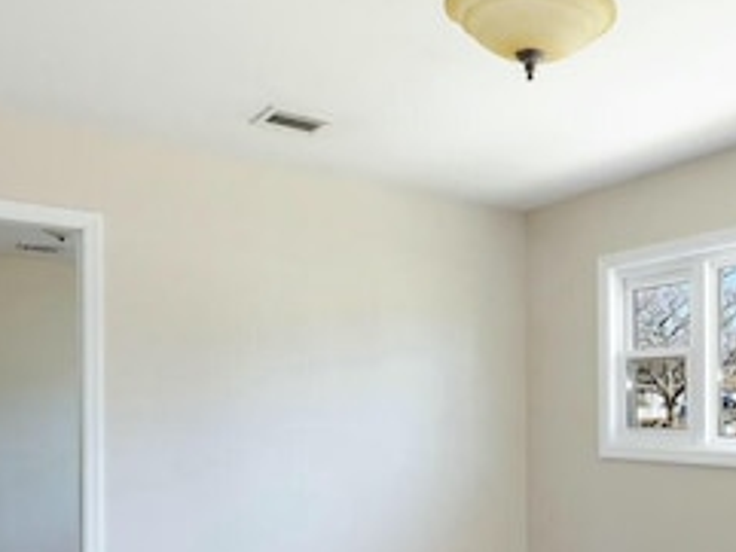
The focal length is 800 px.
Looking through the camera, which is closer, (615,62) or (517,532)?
(615,62)

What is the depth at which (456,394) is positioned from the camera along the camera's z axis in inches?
172

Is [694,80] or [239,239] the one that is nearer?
[694,80]

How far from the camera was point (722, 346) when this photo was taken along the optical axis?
11.4 feet

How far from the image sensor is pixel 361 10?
2.51 meters

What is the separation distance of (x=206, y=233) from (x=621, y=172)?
193 centimetres

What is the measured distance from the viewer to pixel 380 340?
423 cm

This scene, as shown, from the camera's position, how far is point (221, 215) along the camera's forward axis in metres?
3.99

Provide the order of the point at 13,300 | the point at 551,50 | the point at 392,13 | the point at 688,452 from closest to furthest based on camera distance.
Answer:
1. the point at 551,50
2. the point at 392,13
3. the point at 688,452
4. the point at 13,300

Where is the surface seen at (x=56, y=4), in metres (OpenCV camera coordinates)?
(-0.81, -0.73, 2.70)

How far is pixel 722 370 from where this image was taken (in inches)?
136

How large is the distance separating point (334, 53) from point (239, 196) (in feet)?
4.42

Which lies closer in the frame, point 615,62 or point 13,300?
point 615,62

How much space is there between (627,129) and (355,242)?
155 centimetres

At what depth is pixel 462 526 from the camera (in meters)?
4.28

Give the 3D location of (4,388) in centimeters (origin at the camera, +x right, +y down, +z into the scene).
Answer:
(-268, 95, 709)

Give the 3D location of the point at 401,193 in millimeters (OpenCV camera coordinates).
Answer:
(217, -410, 4377)

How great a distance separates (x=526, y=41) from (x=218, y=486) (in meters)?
2.63

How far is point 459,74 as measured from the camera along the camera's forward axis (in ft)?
9.43

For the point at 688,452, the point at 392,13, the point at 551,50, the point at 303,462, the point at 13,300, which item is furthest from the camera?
the point at 13,300

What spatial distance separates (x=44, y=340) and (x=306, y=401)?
3860mm

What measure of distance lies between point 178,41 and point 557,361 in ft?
8.10

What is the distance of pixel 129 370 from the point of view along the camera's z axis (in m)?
3.74
